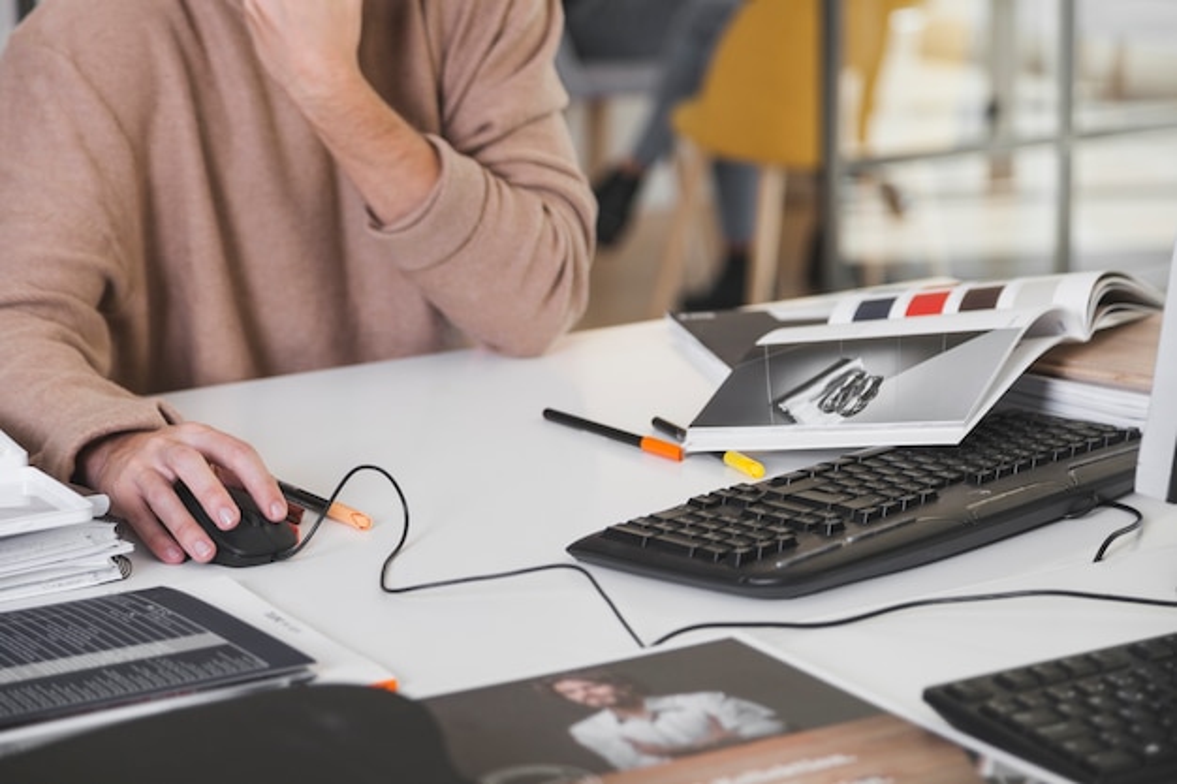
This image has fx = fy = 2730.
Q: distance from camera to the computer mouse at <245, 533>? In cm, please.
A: Approximately 193.1 cm.
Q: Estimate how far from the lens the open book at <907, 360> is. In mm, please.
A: 2192 mm or so.
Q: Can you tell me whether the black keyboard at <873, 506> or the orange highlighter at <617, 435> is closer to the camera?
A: The black keyboard is in front.
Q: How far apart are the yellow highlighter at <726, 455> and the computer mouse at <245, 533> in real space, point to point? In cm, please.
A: I'd say 41.0 cm.
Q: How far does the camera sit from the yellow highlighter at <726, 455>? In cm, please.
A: The depth is 213.6 cm.
